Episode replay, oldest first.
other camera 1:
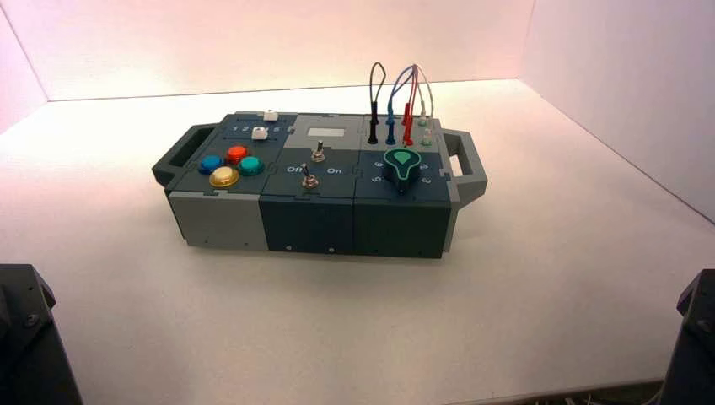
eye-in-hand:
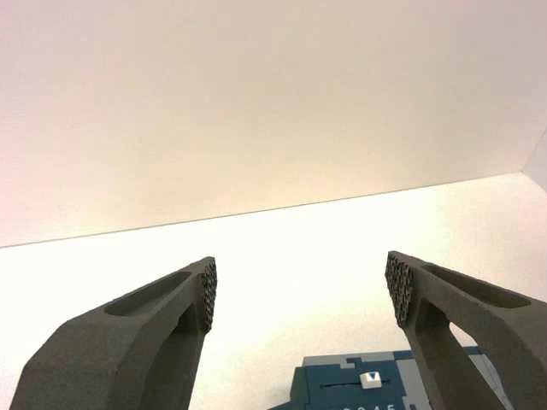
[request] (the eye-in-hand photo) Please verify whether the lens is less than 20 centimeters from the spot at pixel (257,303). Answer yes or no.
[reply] no
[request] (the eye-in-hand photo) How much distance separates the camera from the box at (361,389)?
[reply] 37.3 centimeters
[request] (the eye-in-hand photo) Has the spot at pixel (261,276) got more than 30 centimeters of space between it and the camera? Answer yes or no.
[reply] yes
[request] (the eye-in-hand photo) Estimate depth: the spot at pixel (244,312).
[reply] 51.9 centimeters
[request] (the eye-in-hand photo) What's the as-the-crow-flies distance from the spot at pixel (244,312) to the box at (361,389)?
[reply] 20.0 centimeters
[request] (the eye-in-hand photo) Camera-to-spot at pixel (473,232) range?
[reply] 65.9 centimeters
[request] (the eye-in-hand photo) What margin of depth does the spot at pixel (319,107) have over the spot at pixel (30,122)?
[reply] 9.7 centimeters
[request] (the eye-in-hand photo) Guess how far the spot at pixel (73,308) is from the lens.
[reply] 50.8 centimeters
